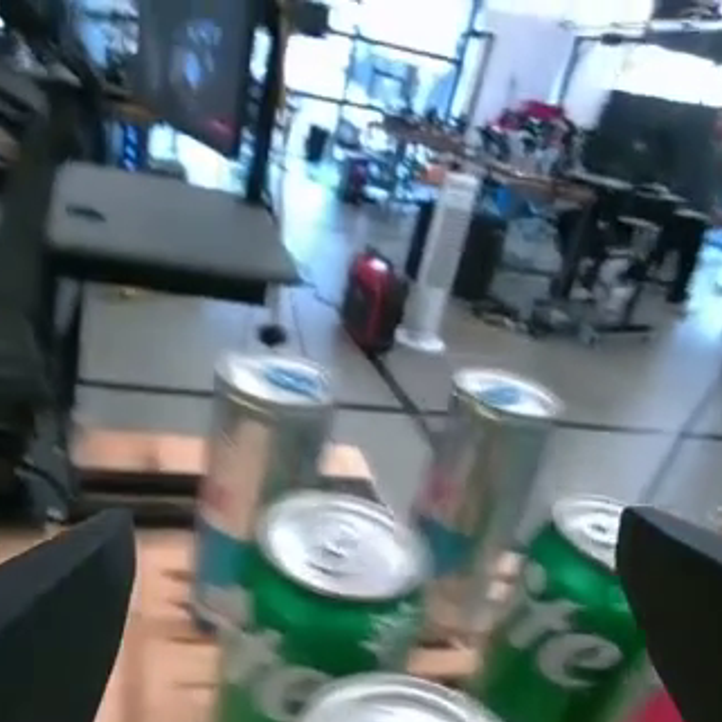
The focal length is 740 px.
- Going by the picture, should the silver can at [504, 412] be shifted right or left to make it less off-centre?
- left
- If I rotate the picture 90 degrees clockwise, is the gripper above or below the green can at [563, 653]?
- above
